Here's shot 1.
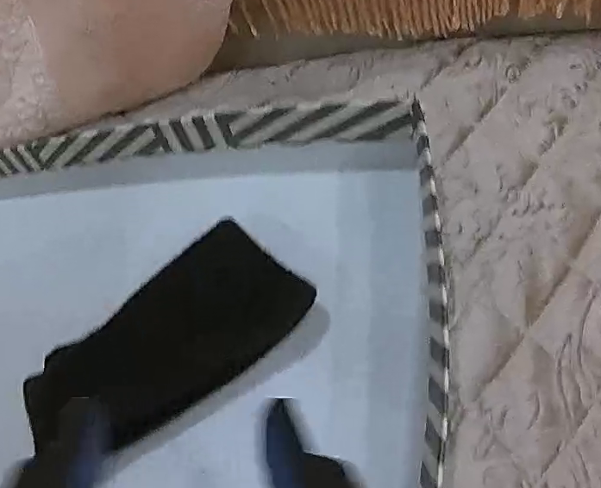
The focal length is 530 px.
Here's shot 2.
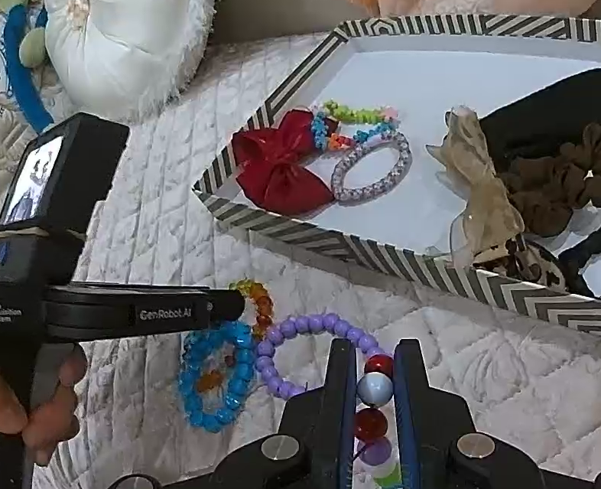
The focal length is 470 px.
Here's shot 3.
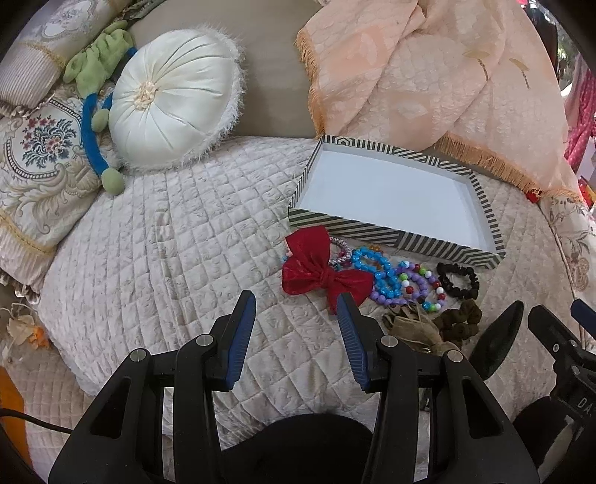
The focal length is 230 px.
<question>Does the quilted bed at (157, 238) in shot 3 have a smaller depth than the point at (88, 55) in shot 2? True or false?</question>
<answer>True</answer>
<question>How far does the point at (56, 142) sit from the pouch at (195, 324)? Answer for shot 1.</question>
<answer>122 mm</answer>
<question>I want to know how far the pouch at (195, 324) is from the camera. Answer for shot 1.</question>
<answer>172 mm</answer>
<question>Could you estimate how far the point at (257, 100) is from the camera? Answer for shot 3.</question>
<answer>485 mm</answer>
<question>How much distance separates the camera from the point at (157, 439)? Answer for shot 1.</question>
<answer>178 mm</answer>
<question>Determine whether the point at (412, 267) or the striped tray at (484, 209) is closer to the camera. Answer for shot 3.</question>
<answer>The point at (412, 267)</answer>
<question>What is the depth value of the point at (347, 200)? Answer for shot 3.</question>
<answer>345 mm</answer>
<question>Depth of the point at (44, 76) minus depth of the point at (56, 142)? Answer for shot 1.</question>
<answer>38 mm</answer>
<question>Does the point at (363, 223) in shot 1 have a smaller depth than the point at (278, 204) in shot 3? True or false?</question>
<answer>True</answer>
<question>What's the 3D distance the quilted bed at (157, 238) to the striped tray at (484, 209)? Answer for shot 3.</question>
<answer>555 mm</answer>
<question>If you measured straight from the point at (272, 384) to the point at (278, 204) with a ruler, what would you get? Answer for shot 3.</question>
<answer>254 mm</answer>
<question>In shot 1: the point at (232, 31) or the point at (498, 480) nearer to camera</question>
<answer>The point at (498, 480)</answer>
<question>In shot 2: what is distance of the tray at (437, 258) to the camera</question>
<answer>211 mm</answer>
